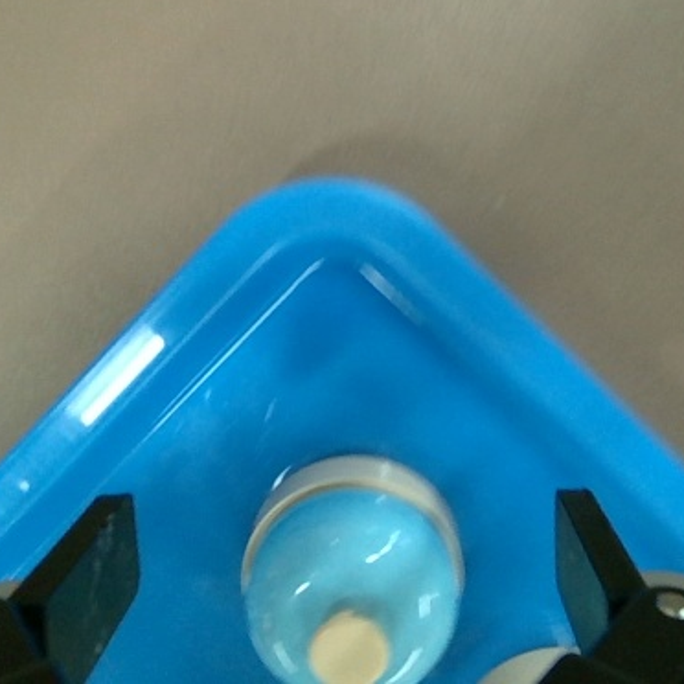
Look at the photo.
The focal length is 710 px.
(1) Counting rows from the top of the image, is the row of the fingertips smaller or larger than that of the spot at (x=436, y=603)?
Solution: Smaller.
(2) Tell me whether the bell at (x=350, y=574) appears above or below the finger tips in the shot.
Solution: Below.
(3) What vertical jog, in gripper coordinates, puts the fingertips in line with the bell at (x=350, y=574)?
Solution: 26 mm down.
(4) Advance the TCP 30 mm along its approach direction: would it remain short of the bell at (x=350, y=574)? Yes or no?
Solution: No.
